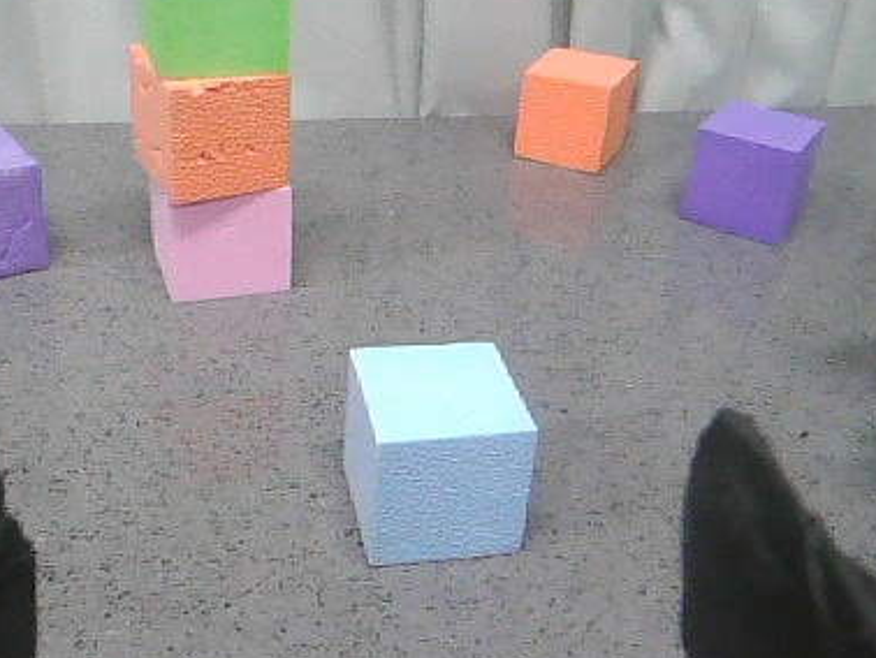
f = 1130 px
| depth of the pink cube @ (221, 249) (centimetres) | 57 |
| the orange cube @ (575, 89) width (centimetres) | 7 |
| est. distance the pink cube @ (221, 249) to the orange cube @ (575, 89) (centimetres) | 28 |
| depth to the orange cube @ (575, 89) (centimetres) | 72 |
